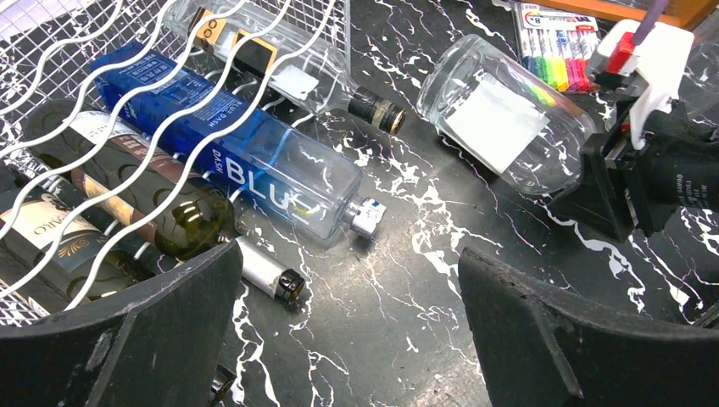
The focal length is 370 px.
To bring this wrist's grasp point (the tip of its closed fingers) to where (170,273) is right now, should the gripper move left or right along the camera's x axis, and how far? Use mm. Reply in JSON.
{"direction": "left", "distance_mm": 51}

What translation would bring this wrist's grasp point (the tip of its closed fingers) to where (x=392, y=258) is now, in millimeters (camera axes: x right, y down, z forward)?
(42, 33, 216)

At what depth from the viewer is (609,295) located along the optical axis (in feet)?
1.164

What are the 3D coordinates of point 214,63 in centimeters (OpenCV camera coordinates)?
(-17.0, -17.8, 45.0)

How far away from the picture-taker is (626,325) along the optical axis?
0.222ft

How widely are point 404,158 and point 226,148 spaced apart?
18.7 cm

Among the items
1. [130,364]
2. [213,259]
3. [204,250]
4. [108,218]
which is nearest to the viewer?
[130,364]

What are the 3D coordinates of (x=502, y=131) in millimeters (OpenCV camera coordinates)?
(145, -74, 354)

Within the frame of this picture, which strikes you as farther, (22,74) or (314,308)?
(22,74)

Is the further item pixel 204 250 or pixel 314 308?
pixel 314 308

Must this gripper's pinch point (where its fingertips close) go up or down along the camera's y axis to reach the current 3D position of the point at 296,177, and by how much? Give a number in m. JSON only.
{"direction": "up", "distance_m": 0.043}

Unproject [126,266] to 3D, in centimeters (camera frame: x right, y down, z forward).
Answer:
(-18.5, 4.9, 29.8)

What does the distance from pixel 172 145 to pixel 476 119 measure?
0.970 ft

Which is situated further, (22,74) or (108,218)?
(22,74)

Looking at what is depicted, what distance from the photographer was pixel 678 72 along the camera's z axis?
0.231 m

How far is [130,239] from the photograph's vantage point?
35.8 centimetres

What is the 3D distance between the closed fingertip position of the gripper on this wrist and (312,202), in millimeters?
166

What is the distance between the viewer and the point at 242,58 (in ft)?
1.203

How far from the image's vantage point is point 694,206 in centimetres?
25.5

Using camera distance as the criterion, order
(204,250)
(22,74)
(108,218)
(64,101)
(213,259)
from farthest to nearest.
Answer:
(22,74) > (108,218) > (64,101) > (204,250) > (213,259)

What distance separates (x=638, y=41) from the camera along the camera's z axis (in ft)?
0.753

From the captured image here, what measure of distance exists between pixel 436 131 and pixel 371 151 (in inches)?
3.07

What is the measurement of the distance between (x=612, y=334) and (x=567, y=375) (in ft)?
0.057

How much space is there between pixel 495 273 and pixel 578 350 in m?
0.041

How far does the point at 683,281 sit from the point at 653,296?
0.037m

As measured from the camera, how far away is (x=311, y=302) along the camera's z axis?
0.350m

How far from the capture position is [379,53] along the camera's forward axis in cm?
45.4
